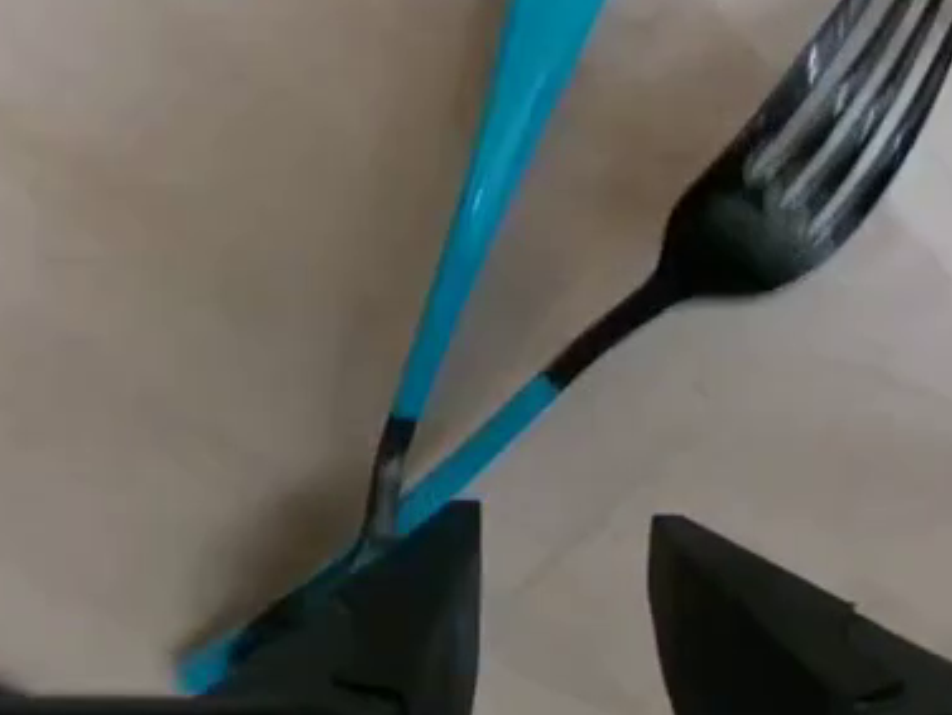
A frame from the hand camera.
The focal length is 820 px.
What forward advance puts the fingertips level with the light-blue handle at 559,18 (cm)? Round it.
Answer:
1
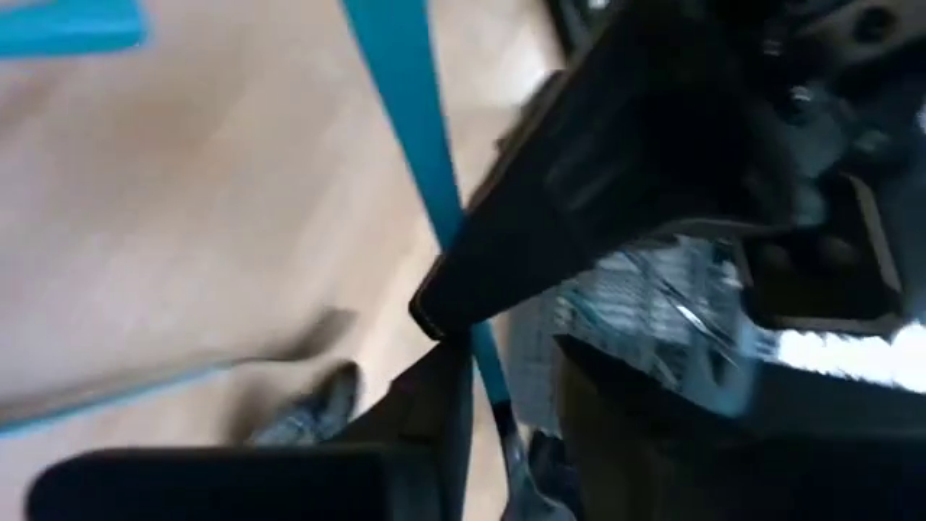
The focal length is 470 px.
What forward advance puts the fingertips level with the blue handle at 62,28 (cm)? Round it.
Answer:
8
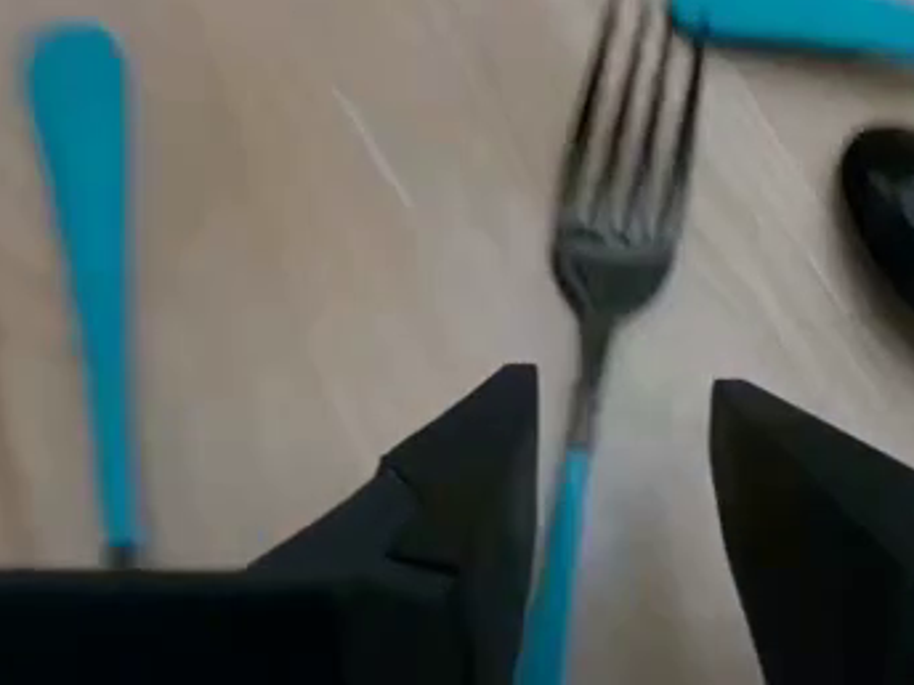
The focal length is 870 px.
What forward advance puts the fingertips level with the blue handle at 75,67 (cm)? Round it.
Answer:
7
